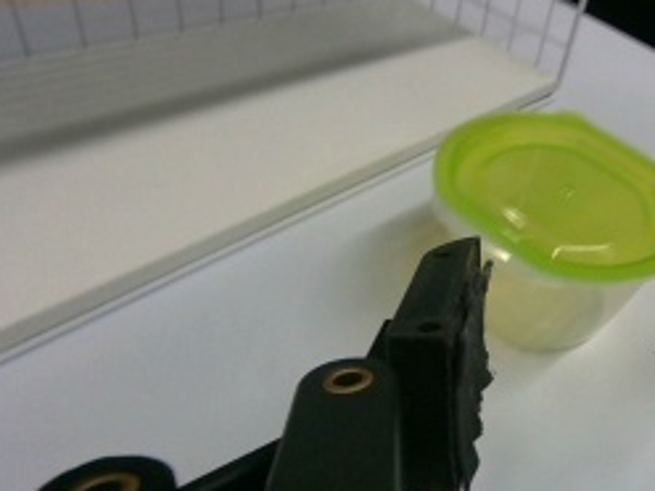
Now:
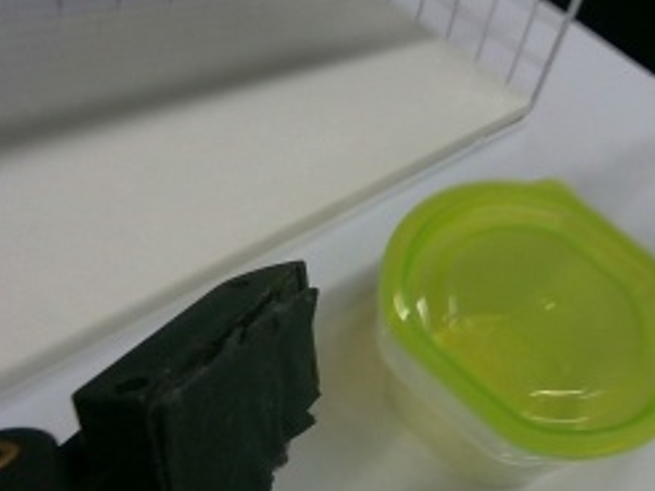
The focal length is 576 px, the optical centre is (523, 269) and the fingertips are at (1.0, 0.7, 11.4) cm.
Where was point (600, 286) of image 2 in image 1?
[611, 183]
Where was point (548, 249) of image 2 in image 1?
[566, 159]
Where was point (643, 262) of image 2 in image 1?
[645, 166]
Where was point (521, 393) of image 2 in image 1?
[551, 245]
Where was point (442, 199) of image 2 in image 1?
[479, 122]
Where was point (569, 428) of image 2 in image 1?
[598, 265]
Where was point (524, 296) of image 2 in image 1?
[549, 189]
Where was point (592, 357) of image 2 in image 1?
[607, 226]
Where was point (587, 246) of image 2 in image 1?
[598, 157]
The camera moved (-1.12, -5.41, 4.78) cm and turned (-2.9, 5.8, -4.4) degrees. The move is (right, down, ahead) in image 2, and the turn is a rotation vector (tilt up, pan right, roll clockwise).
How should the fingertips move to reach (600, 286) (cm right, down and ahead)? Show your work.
In image 1: (611, 183)
Lens distortion: small
With the camera's turn undone = (611, 183) rotated by (2.9, -5.8, 4.4) degrees = (560, 159)
Parallax in y = 159 − 286 = -127 px
Pixels from centre = 159 − 269 = -110 px
Depth = (focal length × move down − pixels from centre × move ahead) ÷ parallax = (576 × (-5.41) − (-110) × 4.78) ÷ (-127) = (-3116.16 − (-525.8)) ÷ (-127) = -2590.36 ÷ (-127) = 20.4 cm
Right of the camera = (x − centre x) × depth ÷ focal length = (600 − 523) × 20.4 ÷ 576 = 2.7 cm
Down from the camera = (y − centre y) × depth ÷ focal length = (286 − 269) × 20.4 ÷ 576 = 0.6 cm
Offset = (right, down, depth) − fingertips = (2.7, 0.6, 20.4) − (1.0, 0.7, 11.4) = (1.7, -0.1, 9.0) cm
If I closed now, would that point be between the fingertips? no
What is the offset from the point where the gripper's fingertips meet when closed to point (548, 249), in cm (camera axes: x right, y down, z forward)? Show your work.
In image 1: (566, 159)
Lens distortion: small
With the camera's turn undone = (566, 159) rotated by (2.9, -5.8, 4.4) degrees = (517, 130)
Parallax in y = 130 − 249 = -119 px
Pixels from centre = 130 − 269 = -139 px
Depth = (focal length × move down − pixels from centre × move ahead) ÷ parallax = (576 × (-5.41) − (-139) × 4.78) ÷ (-119) = (-3116.16 − (-664.42)) ÷ (-119) = -2451.74 ÷ (-119) = 20.6 cm
Right of the camera = (x − centre x) × depth ÷ focal length = (548 − 523) × 20.6 ÷ 576 = 0.9 cm
Down from the camera = (y − centre y) × depth ÷ focal length = (249 − 269) × 20.6 ÷ 576 = -0.7 cm
Offset = (right, down, depth) − fingertips = (0.9, -0.7, 20.6) − (1.0, 0.7, 11.4) = (-0.1, -1.4, 9.2) cm
If I closed now, would that point be between the fingertips? no
